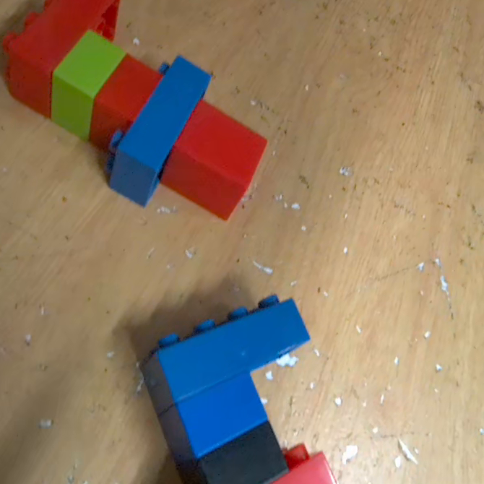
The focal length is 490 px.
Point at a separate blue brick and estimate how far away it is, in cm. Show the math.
Pixel: (145, 146)
Edges: (122, 194), (190, 63)
Apparent span = √((190 - 122)² + (194 - 63)²) = 148 px
True span ≈ 6.9 cm
Depth = focal length × true span / apparent span = 490 × 6.9 / 148 = 22.8 cm
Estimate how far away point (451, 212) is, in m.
0.323
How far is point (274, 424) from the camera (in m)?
0.219
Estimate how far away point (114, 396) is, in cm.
19.7
